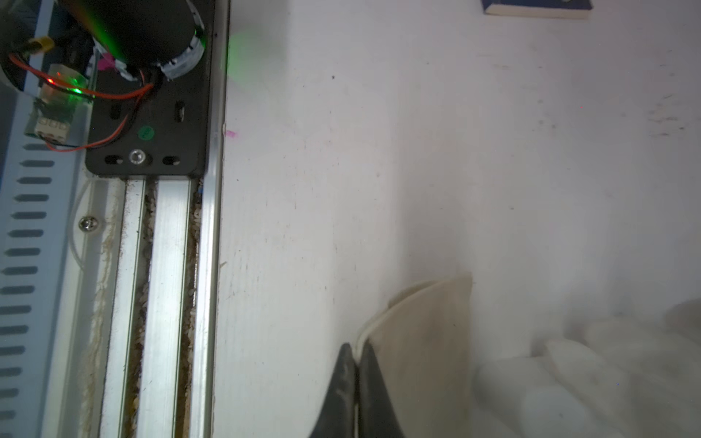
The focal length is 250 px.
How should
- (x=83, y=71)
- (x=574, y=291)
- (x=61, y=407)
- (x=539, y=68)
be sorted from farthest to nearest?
1. (x=539, y=68)
2. (x=574, y=291)
3. (x=83, y=71)
4. (x=61, y=407)

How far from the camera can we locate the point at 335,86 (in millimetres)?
212

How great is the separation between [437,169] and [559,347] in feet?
0.487

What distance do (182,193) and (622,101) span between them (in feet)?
1.444

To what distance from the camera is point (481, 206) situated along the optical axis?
0.216 metres

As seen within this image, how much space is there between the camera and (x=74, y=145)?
0.164 meters

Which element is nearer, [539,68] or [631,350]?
[631,350]

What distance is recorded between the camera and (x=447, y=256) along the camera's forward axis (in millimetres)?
202

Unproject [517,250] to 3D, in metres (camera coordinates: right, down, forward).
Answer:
(0.144, 0.027, 0.215)

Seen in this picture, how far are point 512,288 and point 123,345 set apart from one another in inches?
11.35

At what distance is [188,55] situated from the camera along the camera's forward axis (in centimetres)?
17.6

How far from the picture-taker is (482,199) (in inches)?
8.58

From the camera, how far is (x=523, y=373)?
170 mm

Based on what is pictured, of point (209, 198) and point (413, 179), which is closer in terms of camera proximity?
point (209, 198)

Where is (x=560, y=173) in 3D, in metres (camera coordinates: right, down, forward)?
(0.200, -0.039, 0.237)

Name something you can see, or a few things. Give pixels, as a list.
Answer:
- canvas glove (421, 333)

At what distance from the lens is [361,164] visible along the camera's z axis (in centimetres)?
20.4

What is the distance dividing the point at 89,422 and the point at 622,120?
0.509 meters
